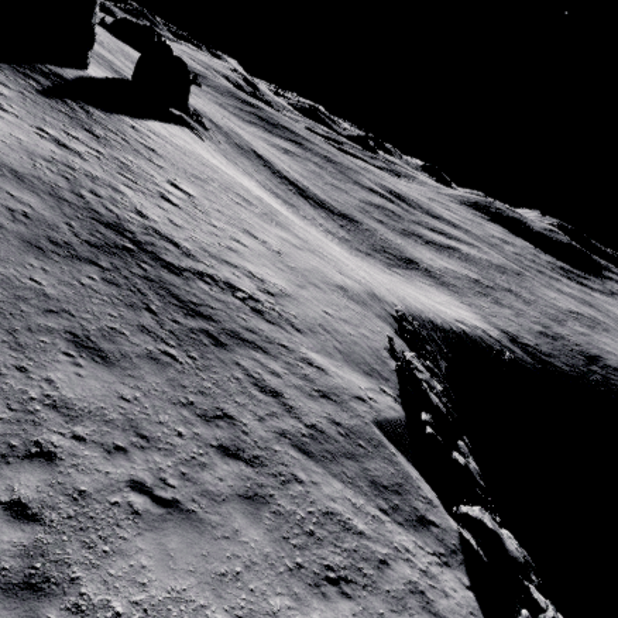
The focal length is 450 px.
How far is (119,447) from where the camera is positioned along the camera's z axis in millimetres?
8317

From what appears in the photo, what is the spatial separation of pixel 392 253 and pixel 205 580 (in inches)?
2914

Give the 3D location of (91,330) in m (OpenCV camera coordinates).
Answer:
(-5.29, 0.53, 10.52)

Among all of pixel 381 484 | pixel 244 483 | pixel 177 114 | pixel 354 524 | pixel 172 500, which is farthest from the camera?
pixel 177 114

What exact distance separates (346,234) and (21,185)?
6060 cm

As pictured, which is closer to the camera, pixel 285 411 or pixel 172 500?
pixel 172 500

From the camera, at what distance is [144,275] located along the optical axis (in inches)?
549

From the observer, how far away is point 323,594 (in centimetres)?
817

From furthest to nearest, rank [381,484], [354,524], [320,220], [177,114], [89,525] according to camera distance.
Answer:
[320,220], [177,114], [381,484], [354,524], [89,525]

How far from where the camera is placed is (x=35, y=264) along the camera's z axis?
37.2 feet

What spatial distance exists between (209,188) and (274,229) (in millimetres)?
4748

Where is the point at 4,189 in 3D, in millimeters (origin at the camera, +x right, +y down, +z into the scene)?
(-9609, -3768, 13438)

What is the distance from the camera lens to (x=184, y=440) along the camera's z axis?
934 cm

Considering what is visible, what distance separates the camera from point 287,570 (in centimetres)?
816

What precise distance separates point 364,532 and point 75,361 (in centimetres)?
731

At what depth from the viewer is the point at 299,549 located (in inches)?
342

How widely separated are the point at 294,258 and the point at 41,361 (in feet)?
55.5

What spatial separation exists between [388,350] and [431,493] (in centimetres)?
874

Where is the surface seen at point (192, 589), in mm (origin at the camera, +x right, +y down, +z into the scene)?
(-1829, 4353, 6966)

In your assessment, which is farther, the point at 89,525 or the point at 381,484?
the point at 381,484

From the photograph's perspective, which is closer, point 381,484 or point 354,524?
point 354,524

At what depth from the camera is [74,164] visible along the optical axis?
17.9m

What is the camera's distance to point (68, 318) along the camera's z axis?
10.4 m
